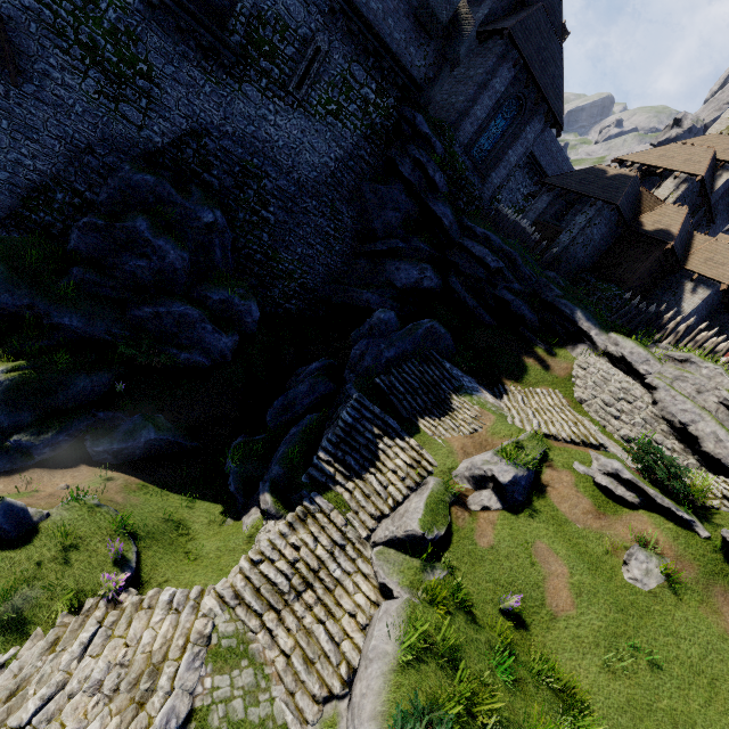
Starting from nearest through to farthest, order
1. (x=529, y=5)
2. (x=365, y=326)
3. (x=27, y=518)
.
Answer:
(x=27, y=518), (x=365, y=326), (x=529, y=5)

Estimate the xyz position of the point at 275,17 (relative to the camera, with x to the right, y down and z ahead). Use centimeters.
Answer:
(-366, -1421, 1493)

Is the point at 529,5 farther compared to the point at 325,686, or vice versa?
the point at 529,5

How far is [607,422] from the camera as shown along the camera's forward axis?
18359 millimetres

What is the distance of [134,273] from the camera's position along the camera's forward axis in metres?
14.8

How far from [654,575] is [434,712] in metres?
8.03

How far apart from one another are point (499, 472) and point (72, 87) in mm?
21116

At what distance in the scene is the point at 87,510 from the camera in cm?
1017

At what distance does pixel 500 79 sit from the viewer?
19.4 meters

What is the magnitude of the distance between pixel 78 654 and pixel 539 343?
2234cm

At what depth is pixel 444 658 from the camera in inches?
299

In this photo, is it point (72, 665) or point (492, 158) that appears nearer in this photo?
point (72, 665)

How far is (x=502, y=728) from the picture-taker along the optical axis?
7398mm

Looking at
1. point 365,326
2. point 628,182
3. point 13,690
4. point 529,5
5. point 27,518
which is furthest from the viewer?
point 628,182

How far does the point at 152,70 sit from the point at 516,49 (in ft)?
57.3

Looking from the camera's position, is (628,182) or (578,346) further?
(628,182)

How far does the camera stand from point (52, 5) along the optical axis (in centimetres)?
1262

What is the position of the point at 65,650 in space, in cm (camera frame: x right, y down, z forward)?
(-624, 598, 761)

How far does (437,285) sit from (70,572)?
762 inches

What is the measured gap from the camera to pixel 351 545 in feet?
35.5

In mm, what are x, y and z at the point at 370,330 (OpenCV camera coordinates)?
(312, -1675, 18172)

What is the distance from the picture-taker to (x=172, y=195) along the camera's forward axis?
15.1m

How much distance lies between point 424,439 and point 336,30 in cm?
1793
